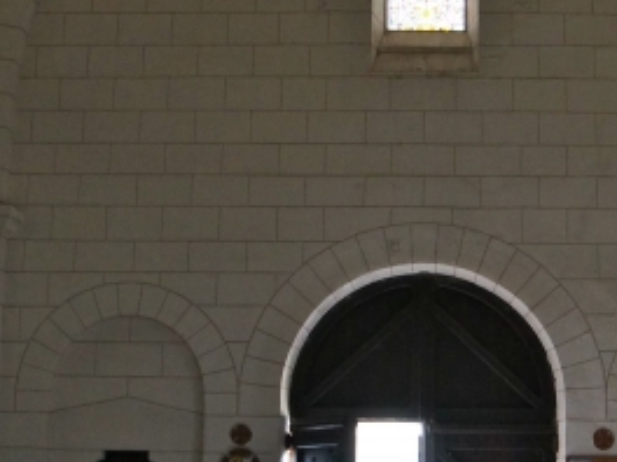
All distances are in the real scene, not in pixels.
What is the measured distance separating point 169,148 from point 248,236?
954 millimetres

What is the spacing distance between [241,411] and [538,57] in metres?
3.64

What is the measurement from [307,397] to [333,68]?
105 inches

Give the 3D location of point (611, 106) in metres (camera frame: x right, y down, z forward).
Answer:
(2.39, -0.99, 11.89)

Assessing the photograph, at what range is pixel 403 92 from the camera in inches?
475

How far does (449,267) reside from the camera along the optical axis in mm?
11879

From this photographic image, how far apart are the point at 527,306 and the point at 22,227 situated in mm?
4006

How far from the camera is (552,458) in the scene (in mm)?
12122

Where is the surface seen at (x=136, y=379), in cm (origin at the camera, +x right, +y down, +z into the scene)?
(-134, 117, 1210)

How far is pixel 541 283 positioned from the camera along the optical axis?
11.7 m

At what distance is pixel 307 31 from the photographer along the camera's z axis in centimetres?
1217

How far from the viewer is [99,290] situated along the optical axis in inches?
474

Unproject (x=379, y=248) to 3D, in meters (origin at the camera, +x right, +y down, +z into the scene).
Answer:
(0.56, 0.14, 11.91)

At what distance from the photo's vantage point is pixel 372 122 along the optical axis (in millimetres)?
12030

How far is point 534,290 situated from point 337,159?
1.85 m

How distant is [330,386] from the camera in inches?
486

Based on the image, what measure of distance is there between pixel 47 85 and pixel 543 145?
3.96 m

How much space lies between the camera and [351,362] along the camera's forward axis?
1234 centimetres
